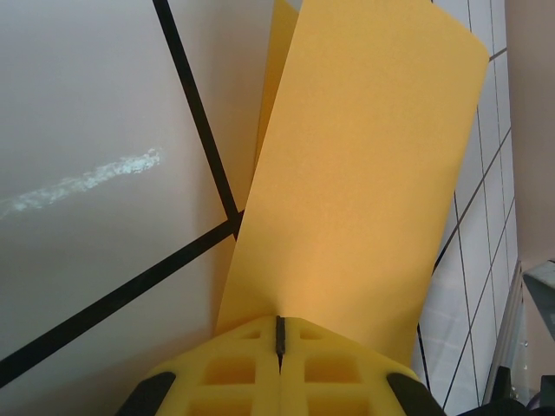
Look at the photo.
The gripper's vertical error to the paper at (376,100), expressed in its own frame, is 0.058 metres up.
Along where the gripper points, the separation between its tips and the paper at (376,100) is 0.029 metres.
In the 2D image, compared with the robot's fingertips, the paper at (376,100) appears higher.
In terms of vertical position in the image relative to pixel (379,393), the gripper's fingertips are further up.
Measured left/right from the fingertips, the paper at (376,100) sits 0.026 metres right.
